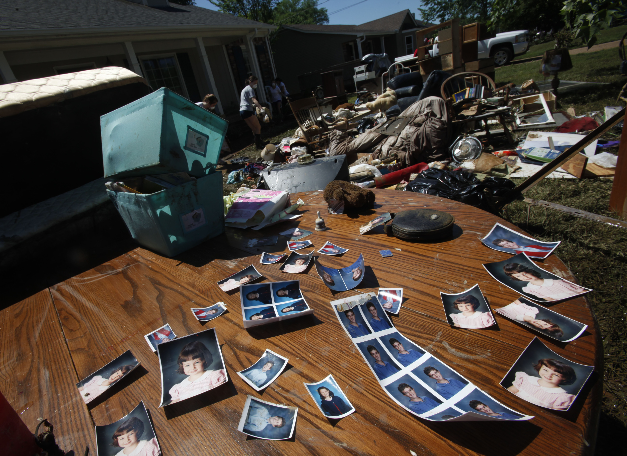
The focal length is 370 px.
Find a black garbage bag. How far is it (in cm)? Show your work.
Position in the image: (460, 187)
Edge pixels: (410, 182), (510, 189)
Size in the image = √((510 - 410)² + (189 - 182)²) = 100 px
Real size ≈ 65.0 cm
Depth = focal length × real size / size in the image = 370 × 65.0 / 100 = 240.5 cm
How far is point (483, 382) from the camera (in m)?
0.88
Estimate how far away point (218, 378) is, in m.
0.95
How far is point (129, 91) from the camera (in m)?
2.23
